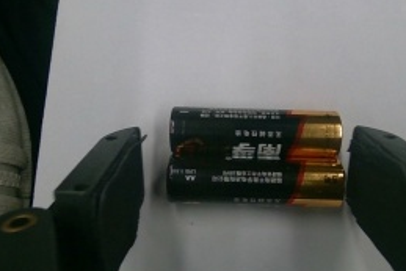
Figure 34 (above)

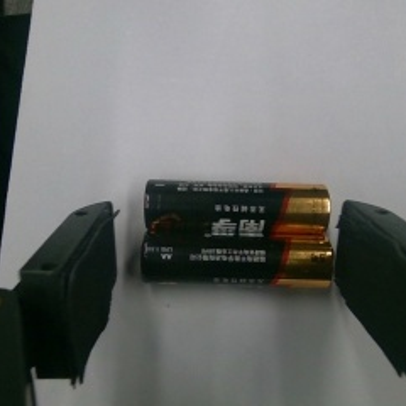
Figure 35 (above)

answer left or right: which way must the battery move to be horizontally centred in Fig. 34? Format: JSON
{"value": "left"}
